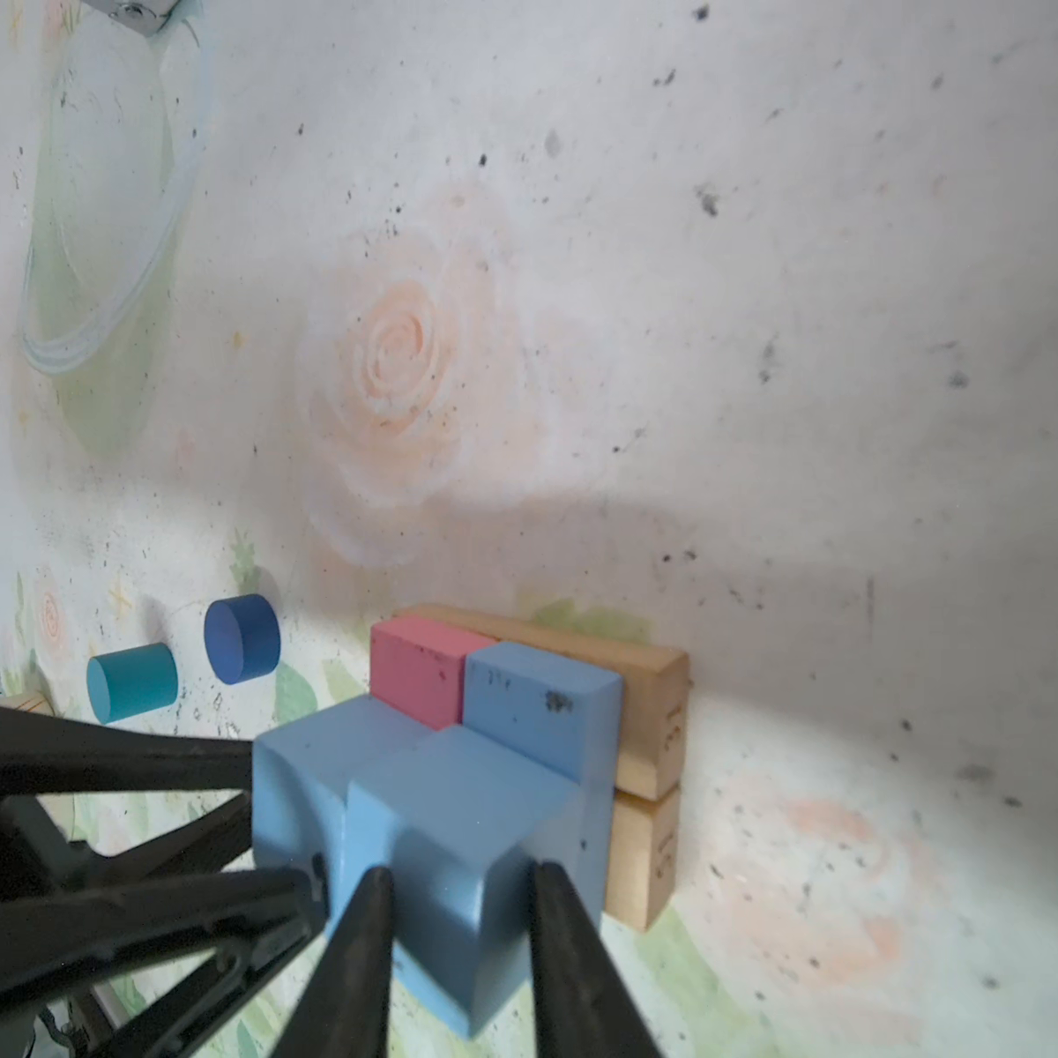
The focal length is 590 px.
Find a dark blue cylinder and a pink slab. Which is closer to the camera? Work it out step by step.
Dark blue cylinder: pixel (240, 629), depth ≈ 21.3 cm
Pink slab: pixel (421, 651), depth ≈ 13.0 cm
Compare the depths: 13.0 < 21.3
Closer to the camera: pink slab
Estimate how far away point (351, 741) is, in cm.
12.5
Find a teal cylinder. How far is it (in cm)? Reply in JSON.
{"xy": [134, 677], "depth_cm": 27.5}
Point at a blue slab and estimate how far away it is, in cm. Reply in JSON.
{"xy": [457, 809], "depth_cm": 9.7}
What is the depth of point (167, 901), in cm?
9.6
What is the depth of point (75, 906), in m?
0.09
